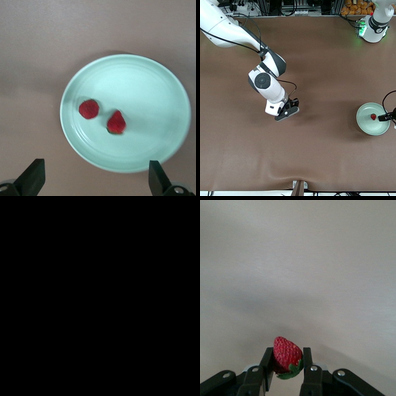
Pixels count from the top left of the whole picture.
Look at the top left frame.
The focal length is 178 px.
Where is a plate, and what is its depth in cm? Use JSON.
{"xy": [152, 83], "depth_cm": 27.0}
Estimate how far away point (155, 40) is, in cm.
25.4
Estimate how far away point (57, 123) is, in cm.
31.5
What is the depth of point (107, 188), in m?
0.358
